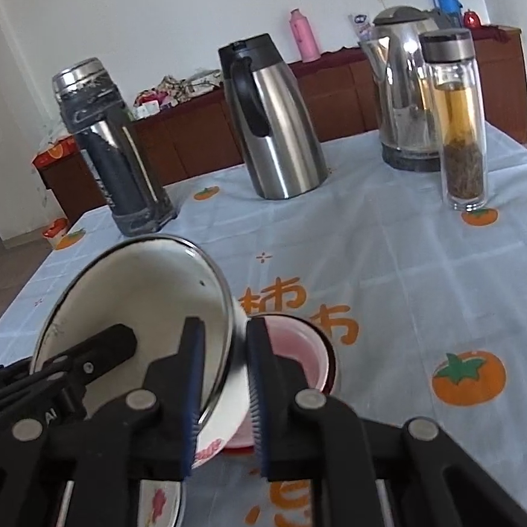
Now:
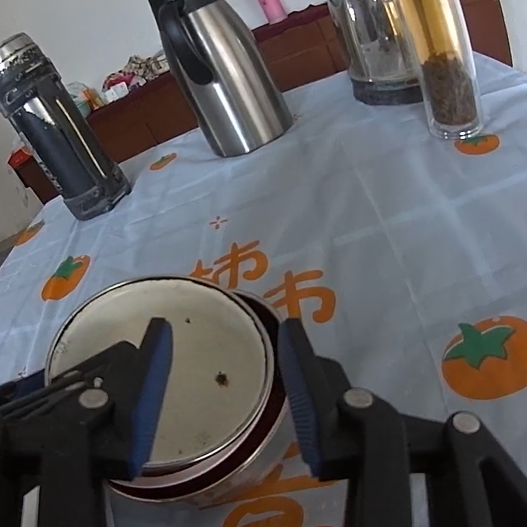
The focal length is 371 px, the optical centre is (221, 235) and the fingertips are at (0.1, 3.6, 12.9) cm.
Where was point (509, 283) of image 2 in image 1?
[486, 327]
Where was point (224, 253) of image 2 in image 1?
[269, 284]
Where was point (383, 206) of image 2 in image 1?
[399, 259]
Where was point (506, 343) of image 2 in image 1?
[479, 369]
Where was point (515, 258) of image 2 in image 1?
[493, 309]
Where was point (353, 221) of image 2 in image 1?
[376, 269]
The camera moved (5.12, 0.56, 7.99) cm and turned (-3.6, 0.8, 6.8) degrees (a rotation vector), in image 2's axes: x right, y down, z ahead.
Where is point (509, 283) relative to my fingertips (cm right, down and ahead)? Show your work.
In image 1: (486, 327)
Lens distortion: too large to triangulate
Depth ≈ 18.0 cm
Right of the camera ≈ 18.2 cm
Down from the camera ≈ 3.0 cm
Offset = (right, down, depth) - fingertips = (18.2, 3.0, 18.0) - (0.1, 3.6, 12.9) = (18.1, -0.6, 5.1) cm
Is that point where the fingertips would close? no
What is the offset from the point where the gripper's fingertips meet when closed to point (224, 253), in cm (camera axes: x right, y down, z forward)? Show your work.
In image 1: (269, 284)
Lens distortion: small
Corrected for the turn = (269, 284) rotated by (3.6, -0.8, -6.8) degrees = (268, 255)
Shift in x = 268 - 224 = 44 px
Pixels from centre = 268 - 221 = 47 px
Depth = (focal length · move right - pixels from centre · move ahead) / shift = (371 · 5.12 - 47 · 7.99) / 44 = (1899.52 - 375.53) / 44 = 1523.99 / 44 = 34.6 cm
Right of the camera = (x - centre x) · depth / focal length = (224 - 221) · 34.6 / 371 = 0.3 cm
Down from the camera = (y - centre y) · depth / focal length = (253 - 235) · 34.6 / 371 = 1.7 cm
Offset = (right, down, depth) - fingertips = (0.3, 1.7, 34.6) - (0.1, 3.6, 12.9) = (0.2, -1.9, 21.7) cm
Is that point where the fingertips would close? no
